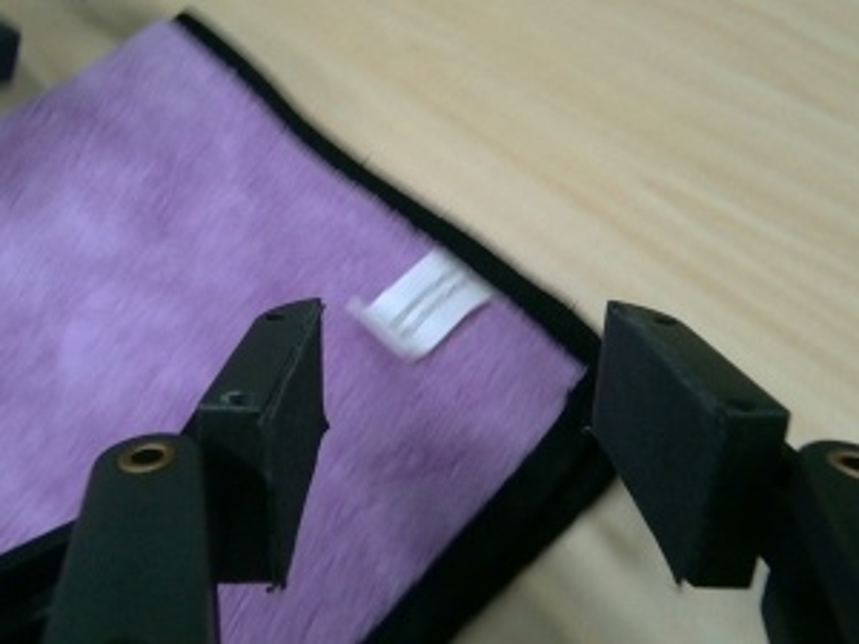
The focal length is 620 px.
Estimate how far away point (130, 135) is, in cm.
18.9
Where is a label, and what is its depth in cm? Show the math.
Pixel: (425, 301)
Opposite edges: (376, 339), (466, 263)
Apparent size = sqrt((466 - 376)^2 + (339 - 263)^2) = 118 px
True size ≈ 3.0 cm
Distance from the camera = focal length * true size / apparent size = 620 * 3.0 / 118 = 15.8 cm
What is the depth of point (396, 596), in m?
0.12
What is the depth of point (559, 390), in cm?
13.8
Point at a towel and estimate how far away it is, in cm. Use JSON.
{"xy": [10, 313], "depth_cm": 16.0}
